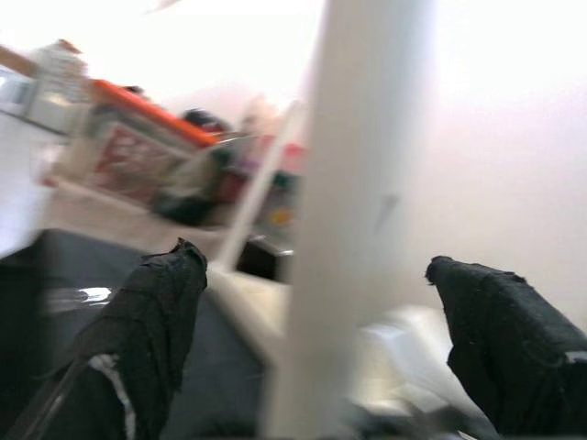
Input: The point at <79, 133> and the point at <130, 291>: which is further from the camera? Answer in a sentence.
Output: That's the point at <79, 133>.
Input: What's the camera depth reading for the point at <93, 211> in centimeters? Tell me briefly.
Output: 97.9 centimeters, roughly.
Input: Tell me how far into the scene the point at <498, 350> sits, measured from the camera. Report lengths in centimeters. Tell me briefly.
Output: About 7.4 centimeters from the camera.
